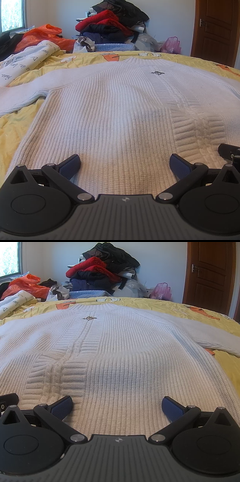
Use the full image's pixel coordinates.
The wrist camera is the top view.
what depth is the orange plastic bag at (40, 37) at
64.8 cm

How far away from the viewer does the brown door at (217, 29) sit?
143.1 cm

Quick one: depth of the white printed quilt at (20, 62)?
35.8 cm

